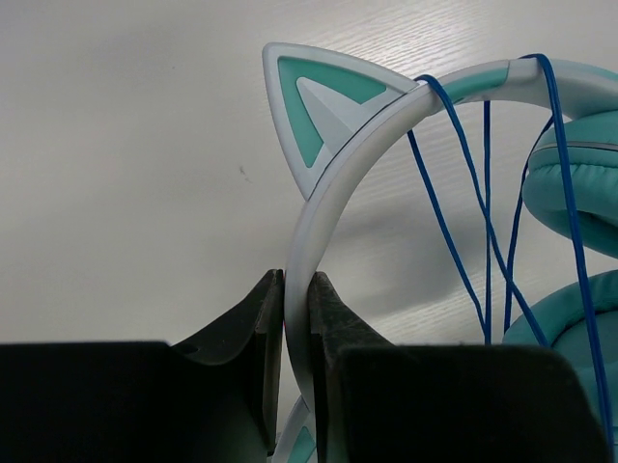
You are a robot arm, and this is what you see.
Measured from the camera, point 210,267 is 268 mm away.
In this image, the depth of point 156,357 is roughly 38 mm.
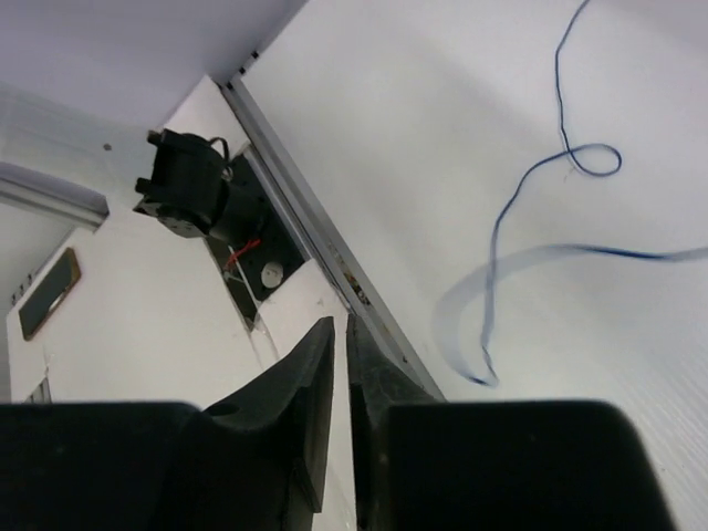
Measured from the camera, point 655,439 is 271 mm away.
In this image, the depth of point 257,324 is roughly 484 mm.
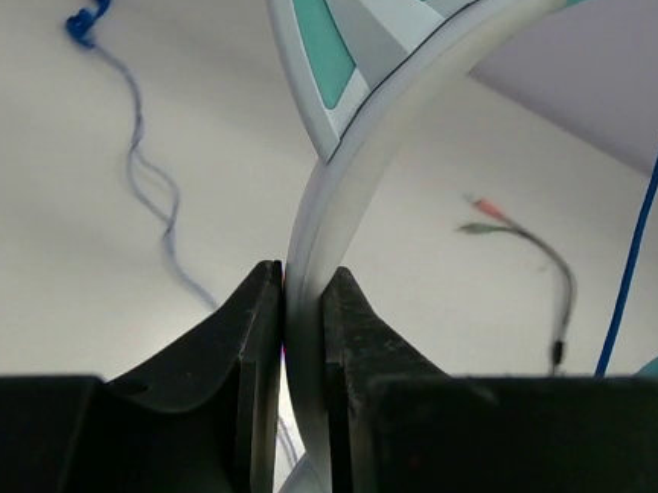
Measured from the camera, point 61,3 is 466 mm away.
In this image, the depth of point 236,408 is roughly 78 mm.
